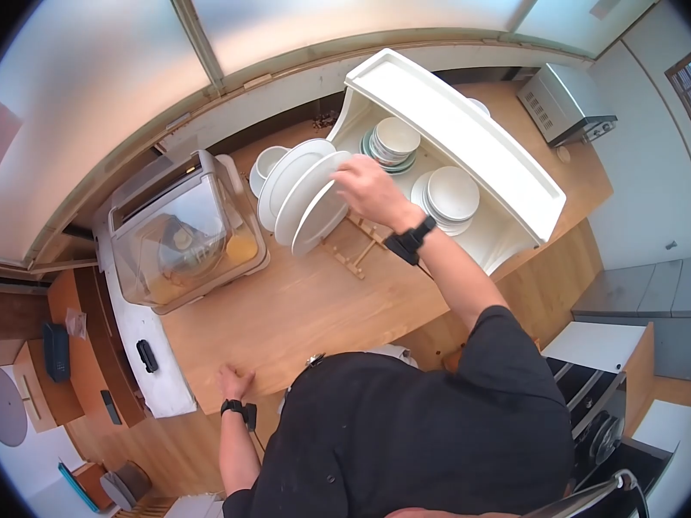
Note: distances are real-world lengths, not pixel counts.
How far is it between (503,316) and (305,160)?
0.489m

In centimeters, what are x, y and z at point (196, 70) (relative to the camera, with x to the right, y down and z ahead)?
(-37.2, -46.2, 44.9)

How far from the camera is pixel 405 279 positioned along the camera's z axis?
71.1cm

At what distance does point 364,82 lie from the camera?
48.5cm

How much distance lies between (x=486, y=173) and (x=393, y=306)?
41.9 cm

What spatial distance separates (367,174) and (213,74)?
0.377m

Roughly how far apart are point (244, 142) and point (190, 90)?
0.866ft

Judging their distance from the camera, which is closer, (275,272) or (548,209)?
(548,209)

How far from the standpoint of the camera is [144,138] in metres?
0.414

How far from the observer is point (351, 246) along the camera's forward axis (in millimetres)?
707

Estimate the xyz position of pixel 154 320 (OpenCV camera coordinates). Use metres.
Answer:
(-0.618, 0.194, 0.676)

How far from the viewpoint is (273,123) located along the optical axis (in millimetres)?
703

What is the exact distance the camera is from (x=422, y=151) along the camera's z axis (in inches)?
29.26

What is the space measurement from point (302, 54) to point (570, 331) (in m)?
2.270

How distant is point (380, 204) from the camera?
1.335 feet

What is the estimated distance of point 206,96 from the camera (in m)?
0.422

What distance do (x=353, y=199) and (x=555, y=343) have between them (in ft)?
5.963

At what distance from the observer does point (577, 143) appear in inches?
32.33

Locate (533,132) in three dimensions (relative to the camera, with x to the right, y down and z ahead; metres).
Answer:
(0.770, -0.531, 0.804)
